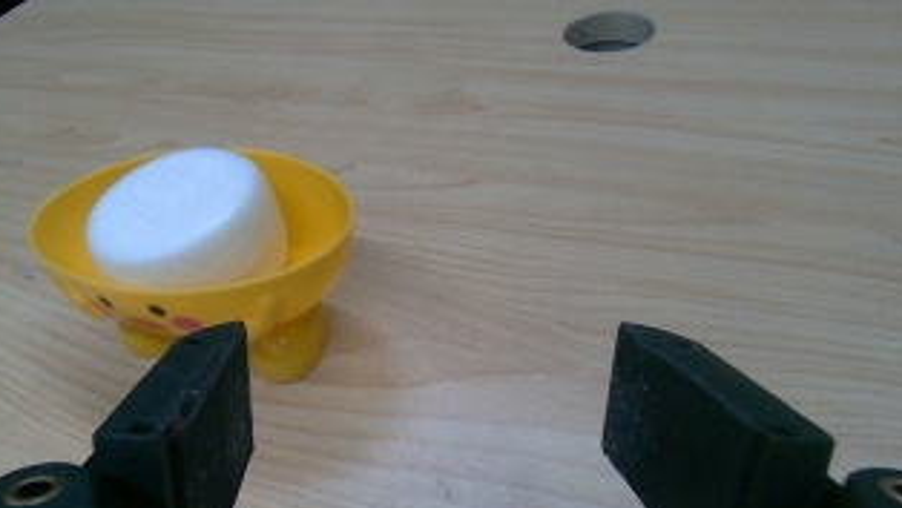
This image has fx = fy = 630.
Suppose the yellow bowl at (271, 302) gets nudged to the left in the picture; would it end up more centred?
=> No
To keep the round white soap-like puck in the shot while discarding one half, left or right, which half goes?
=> Right
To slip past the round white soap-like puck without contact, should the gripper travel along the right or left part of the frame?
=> Right
